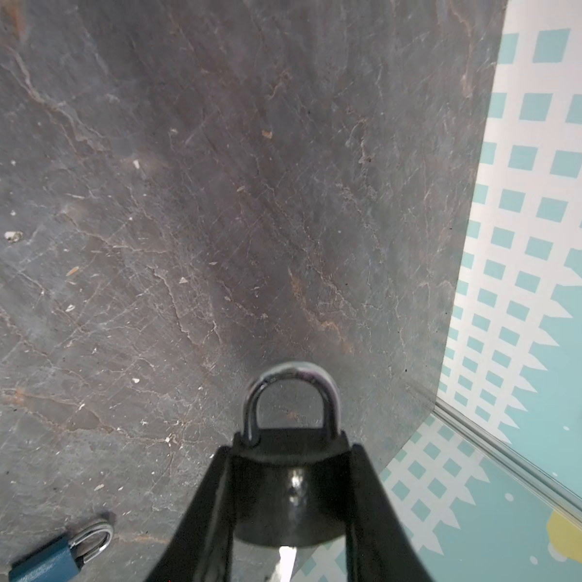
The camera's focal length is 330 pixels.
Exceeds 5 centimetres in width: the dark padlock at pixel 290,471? nope
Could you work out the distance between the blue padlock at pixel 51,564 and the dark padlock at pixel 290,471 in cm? ~27.0 centimetres
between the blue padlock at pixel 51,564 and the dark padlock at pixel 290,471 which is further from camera the blue padlock
